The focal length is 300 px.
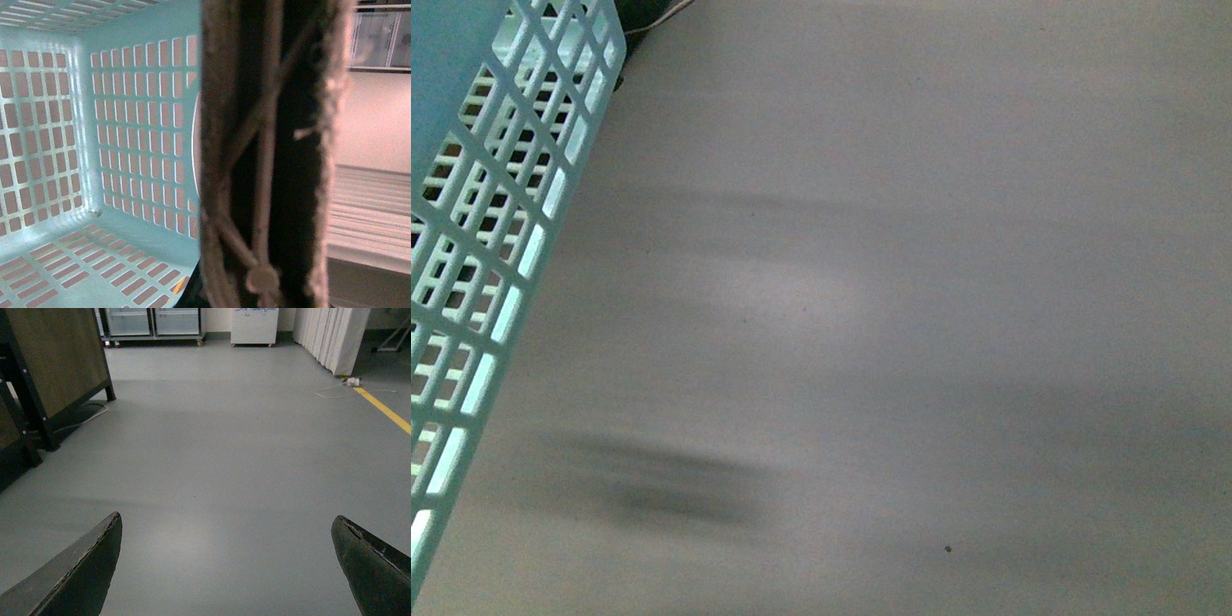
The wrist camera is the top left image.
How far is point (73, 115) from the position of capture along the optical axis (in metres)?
0.324

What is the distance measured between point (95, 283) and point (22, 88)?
19.0 centimetres

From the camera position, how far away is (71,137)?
32.7 centimetres

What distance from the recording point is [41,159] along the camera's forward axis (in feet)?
1.001

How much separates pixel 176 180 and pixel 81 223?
14.3 cm

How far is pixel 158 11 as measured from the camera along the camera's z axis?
0.797 ft

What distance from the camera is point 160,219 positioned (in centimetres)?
31.2

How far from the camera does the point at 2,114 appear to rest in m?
0.270

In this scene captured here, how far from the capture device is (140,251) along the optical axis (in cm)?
31.0

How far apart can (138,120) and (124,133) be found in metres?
0.026

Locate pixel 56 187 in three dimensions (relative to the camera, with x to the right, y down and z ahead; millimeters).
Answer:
(-160, 37, 324)

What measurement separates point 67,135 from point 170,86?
135 mm

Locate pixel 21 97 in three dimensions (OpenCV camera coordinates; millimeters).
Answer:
(-170, -52, 280)

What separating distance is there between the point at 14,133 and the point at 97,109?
3.20 inches

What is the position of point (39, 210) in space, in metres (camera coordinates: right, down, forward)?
(-0.173, 0.059, 0.312)

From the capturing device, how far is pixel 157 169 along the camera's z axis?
299 millimetres

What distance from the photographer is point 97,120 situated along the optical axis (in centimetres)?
32.7

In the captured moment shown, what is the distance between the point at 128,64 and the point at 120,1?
2.61 inches
